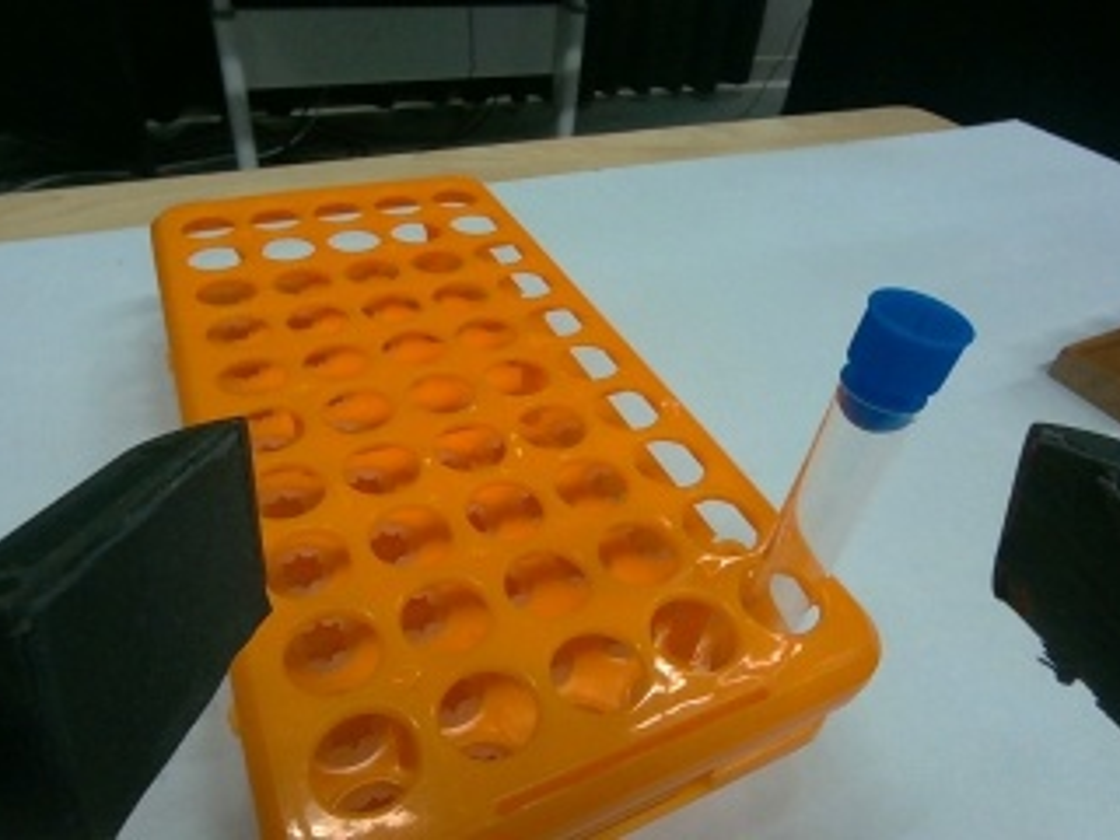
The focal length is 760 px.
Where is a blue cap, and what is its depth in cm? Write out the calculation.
Pixel: (915, 334)
Edge pixels: (867, 425), (930, 300)
Span in the image = sqrt((930 - 867)**2 + (425 - 300)**2) = 140 px
Actual span ~ 2.2 cm
Depth = focal length * actual span / span in the image = 760 * 2.2 / 140 = 11.9 cm
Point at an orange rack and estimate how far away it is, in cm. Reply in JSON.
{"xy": [516, 673], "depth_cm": 14.5}
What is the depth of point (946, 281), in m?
0.390
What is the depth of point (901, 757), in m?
0.191
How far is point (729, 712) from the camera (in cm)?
14.5
